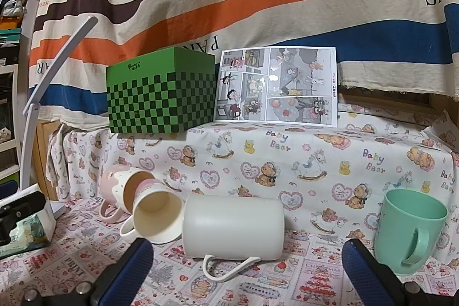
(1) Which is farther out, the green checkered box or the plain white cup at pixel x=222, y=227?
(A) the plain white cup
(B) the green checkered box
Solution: (B) the green checkered box
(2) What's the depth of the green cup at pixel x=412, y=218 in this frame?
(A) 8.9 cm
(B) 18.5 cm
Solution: (B) 18.5 cm
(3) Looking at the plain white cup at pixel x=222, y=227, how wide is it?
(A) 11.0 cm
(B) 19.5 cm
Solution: (A) 11.0 cm
